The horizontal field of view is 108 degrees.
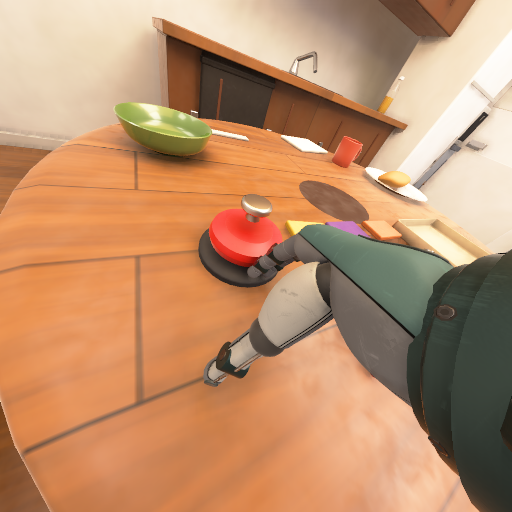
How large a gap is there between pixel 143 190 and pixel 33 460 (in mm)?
291

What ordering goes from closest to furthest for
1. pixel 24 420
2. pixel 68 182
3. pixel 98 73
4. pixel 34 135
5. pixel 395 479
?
pixel 24 420, pixel 395 479, pixel 68 182, pixel 98 73, pixel 34 135

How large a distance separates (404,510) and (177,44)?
1463mm

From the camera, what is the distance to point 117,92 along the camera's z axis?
1404mm

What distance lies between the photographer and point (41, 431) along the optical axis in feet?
0.370

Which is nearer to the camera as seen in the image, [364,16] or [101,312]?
[101,312]

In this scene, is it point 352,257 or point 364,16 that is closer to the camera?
point 352,257

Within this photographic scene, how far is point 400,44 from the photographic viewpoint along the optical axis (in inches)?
74.17

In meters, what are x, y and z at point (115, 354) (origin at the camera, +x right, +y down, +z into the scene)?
(-0.110, 0.077, 0.143)

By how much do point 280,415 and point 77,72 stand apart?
7.160ft

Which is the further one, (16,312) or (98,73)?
(98,73)

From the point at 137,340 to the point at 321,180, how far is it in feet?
1.943

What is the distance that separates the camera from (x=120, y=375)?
0.446 feet

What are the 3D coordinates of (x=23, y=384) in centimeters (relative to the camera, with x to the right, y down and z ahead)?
(-15.6, 8.6, 12.3)

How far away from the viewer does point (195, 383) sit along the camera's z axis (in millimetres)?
145

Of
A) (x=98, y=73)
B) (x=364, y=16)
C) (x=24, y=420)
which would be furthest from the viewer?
(x=364, y=16)

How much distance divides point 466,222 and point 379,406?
261.7 centimetres

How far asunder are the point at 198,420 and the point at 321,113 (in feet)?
5.814

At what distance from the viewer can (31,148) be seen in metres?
1.430

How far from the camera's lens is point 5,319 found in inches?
5.63

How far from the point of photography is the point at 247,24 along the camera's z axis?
1395 mm

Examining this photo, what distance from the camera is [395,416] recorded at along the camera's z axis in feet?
0.558

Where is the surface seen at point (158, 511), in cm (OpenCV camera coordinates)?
(-5.4, 14.3, 10.2)
